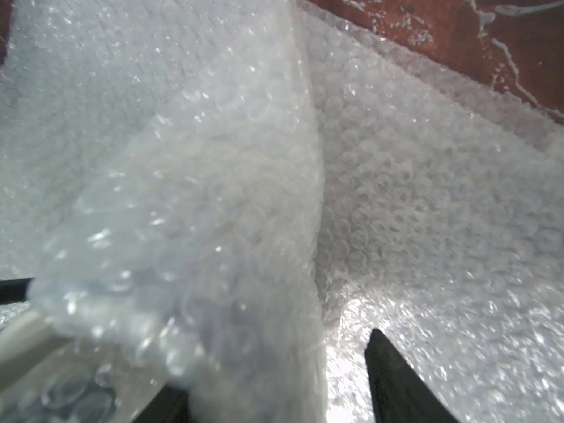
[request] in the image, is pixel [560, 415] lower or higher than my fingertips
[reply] Lower.
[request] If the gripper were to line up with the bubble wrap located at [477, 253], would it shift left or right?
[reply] Right.
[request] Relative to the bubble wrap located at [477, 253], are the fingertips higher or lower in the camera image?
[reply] Lower.
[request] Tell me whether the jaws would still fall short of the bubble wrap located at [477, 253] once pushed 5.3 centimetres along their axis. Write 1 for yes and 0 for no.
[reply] 0
